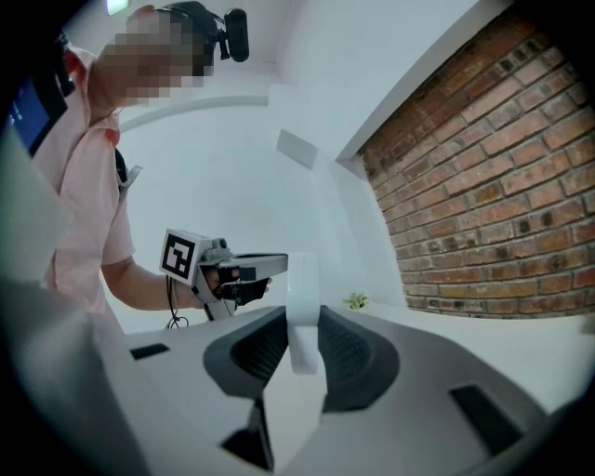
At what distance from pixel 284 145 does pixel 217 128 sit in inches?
18.19

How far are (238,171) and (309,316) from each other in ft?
2.425

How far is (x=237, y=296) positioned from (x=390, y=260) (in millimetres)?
624

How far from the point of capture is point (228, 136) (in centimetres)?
66.2

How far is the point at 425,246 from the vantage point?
1.423 feet

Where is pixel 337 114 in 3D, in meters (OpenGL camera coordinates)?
(0.157, 0.547, -0.487)

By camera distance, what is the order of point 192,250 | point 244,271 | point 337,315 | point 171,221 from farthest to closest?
point 171,221 → point 244,271 → point 192,250 → point 337,315

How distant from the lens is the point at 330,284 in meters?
0.632

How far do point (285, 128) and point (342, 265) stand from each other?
725 millimetres

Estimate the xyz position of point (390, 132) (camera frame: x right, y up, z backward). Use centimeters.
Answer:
(37.3, 44.5, -44.0)

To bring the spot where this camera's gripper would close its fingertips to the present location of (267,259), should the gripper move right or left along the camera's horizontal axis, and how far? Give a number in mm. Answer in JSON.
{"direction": "left", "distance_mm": 45}

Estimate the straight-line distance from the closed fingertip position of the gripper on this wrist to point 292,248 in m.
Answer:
0.516

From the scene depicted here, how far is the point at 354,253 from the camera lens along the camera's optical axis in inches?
21.76

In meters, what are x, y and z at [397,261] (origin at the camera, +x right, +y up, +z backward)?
(0.442, -0.103, -0.568)

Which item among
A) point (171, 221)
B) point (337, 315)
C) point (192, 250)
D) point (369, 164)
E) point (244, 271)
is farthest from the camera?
point (369, 164)

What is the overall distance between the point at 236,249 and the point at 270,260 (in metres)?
0.409

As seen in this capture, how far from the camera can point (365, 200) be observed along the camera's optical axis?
610mm

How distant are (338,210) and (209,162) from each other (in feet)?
2.287

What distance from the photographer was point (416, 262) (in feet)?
1.564

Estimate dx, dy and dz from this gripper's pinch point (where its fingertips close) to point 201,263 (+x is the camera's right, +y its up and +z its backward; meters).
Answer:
(-0.132, 0.019, -0.064)

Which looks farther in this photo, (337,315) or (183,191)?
(183,191)

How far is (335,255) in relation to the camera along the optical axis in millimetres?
671

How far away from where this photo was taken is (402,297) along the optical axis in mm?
549

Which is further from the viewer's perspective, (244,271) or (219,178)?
(219,178)

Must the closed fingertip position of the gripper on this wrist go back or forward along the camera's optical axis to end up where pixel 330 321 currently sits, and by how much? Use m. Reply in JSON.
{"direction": "back", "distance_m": 0.022}

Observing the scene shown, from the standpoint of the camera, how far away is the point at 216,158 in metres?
0.614

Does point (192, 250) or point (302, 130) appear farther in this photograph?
point (302, 130)
